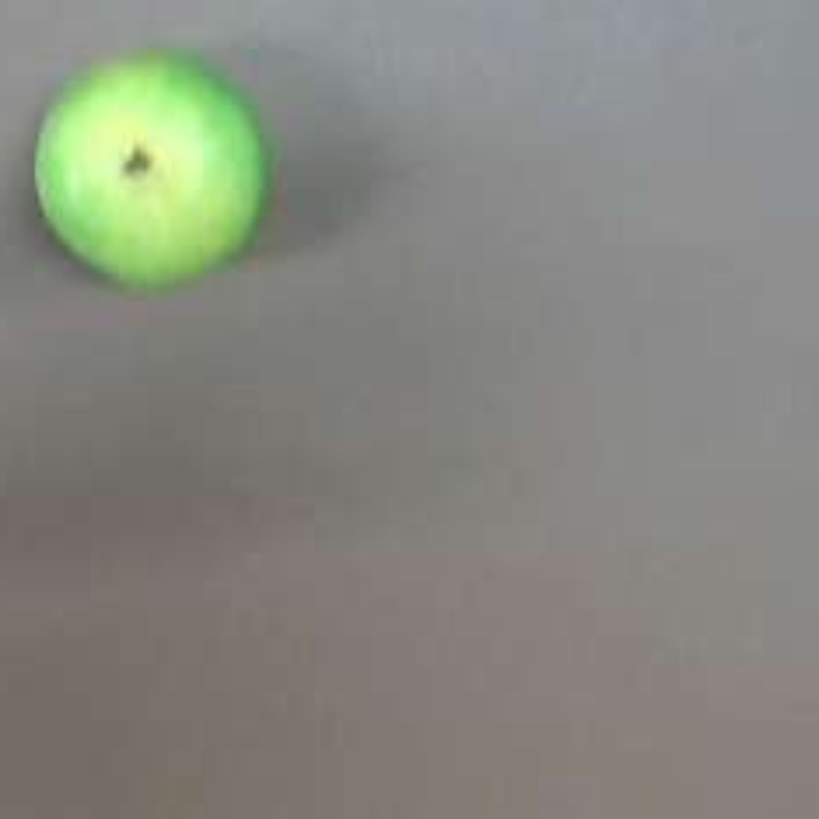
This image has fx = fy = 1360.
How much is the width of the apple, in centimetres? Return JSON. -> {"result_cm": 7.5}
